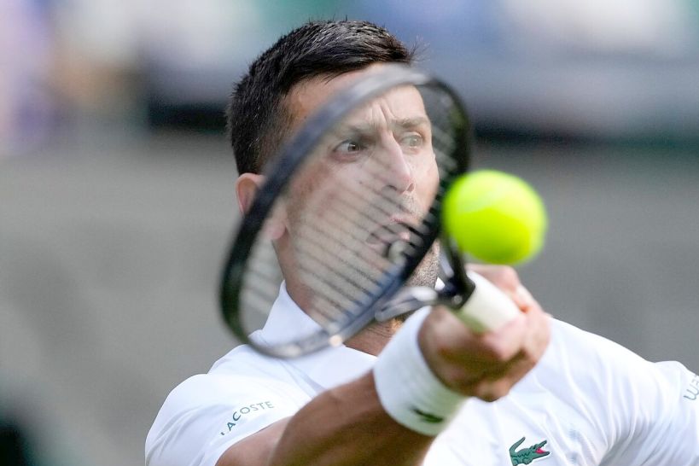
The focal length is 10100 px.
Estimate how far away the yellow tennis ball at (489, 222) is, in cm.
722.4
